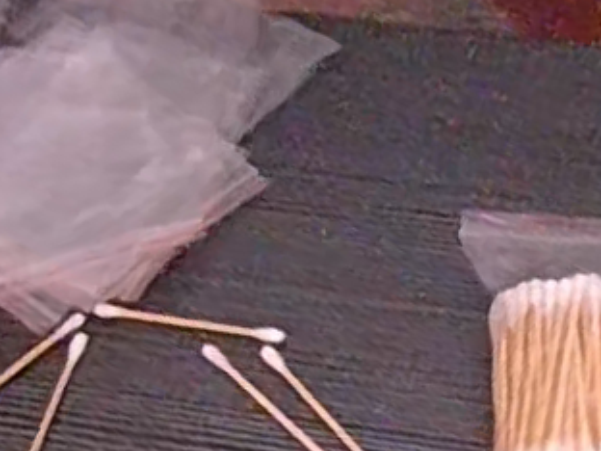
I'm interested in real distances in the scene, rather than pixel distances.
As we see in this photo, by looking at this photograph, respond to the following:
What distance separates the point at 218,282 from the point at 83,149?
0.254 feet

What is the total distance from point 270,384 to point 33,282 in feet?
0.310

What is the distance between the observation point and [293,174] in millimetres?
434

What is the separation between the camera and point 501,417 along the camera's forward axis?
13.40 inches

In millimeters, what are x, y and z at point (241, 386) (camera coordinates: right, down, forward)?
(-20, 56, 385)

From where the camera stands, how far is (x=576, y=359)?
0.341 meters

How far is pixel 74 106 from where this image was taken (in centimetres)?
44.9

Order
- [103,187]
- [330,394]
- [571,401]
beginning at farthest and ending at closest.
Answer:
[103,187], [330,394], [571,401]

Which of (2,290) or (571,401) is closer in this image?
(571,401)

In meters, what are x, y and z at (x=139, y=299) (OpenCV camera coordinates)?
(-0.058, 0.027, 0.406)

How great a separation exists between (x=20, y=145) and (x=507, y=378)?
0.695 feet

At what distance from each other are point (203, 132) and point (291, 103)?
0.126ft

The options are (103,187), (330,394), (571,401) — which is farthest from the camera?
(103,187)

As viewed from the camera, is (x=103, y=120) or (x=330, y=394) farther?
(x=103, y=120)

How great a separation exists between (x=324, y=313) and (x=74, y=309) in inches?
3.52

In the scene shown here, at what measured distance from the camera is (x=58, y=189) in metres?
0.424

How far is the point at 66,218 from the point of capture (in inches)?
16.43

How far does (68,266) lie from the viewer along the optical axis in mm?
409

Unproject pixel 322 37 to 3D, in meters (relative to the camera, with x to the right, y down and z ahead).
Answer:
(0.009, -0.077, 0.461)

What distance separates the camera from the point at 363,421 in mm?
376

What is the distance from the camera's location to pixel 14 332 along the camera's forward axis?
15.67 inches

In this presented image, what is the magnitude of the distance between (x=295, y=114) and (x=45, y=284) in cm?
11.8

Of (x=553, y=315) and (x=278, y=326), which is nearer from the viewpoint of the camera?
(x=553, y=315)
